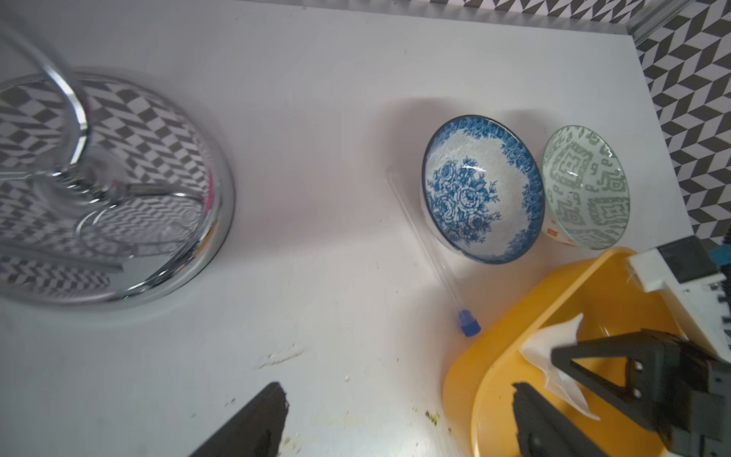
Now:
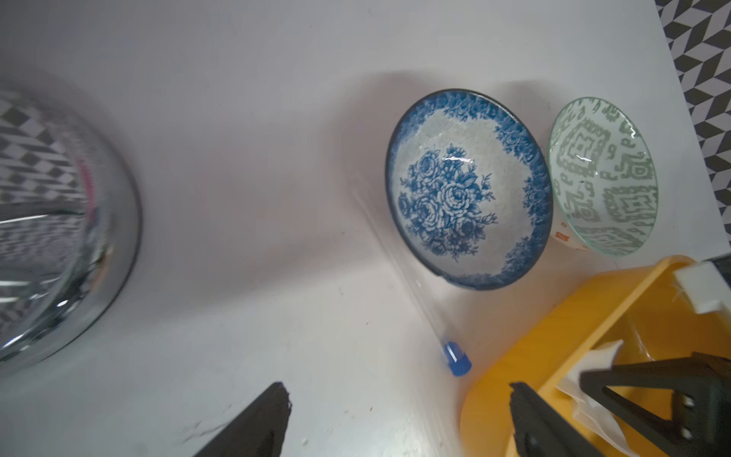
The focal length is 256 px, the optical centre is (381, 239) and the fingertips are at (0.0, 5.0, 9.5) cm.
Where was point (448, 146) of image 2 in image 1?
[464, 157]
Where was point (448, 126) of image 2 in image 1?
[465, 142]
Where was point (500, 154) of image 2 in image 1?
[505, 165]
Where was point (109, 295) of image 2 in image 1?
[210, 254]
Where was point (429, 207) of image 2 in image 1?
[447, 204]
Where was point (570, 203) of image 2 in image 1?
[560, 209]
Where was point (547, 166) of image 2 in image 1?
[541, 176]
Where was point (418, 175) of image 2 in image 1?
[440, 178]
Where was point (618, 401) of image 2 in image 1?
[583, 372]
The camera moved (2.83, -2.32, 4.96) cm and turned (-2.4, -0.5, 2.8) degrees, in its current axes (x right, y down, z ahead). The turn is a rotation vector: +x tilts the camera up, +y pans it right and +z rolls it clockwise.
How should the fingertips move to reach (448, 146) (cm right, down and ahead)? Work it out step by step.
In image 1: (464, 157)
Lens distortion: small
Without the rotation = (464, 157) rotated by (2.4, 0.5, -2.8) degrees = (463, 141)
Disparity in x = 463 − 448 = 15 px
Pixels from centre = 463 − 381 = 82 px
Depth = (focal length × move right − pixels from centre × move ahead) / disparity = (256 × 2.83 − 82 × 4.96) / 15 = (724.48 − 406.72) / 15 = 317.76 / 15 = 21.2 cm
Right of the camera ≈ 5.5 cm
Down from the camera ≈ -7.2 cm
From the fingertips = (right, down, depth) − fingertips = (5.5, -7.2, 21.2) − (0.0, 5.0, 9.5) = (5.5, -12.2, 11.7) cm
Between the fingers? no
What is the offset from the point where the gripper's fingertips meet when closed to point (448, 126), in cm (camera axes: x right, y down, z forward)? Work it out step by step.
In image 1: (465, 142)
Lens distortion: small
Without the rotation = (465, 142) rotated by (2.4, 0.5, -2.8) degrees = (464, 125)
Disparity in x = 464 − 448 = 16 px
Pixels from centre = 464 − 381 = 83 px
Depth = (focal length × move right − pixels from centre × move ahead) / disparity = (256 × 2.83 − 83 × 4.96) / 16 = (724.48 − 411.68) / 16 = 312.8 / 16 = 19.6 cm
Right of the camera ≈ 5.1 cm
Down from the camera ≈ -8.1 cm
From the fingertips = (right, down, depth) − fingertips = (5.1, -8.1, 19.6) − (0.0, 5.0, 9.5) = (5.1, -13.1, 10.1) cm
Between the fingers? no
